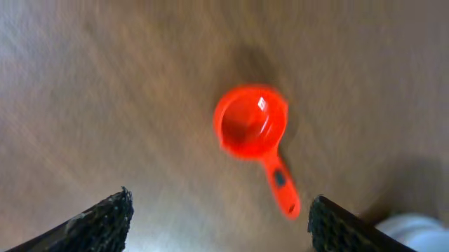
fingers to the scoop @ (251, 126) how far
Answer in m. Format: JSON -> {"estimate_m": 0.116}
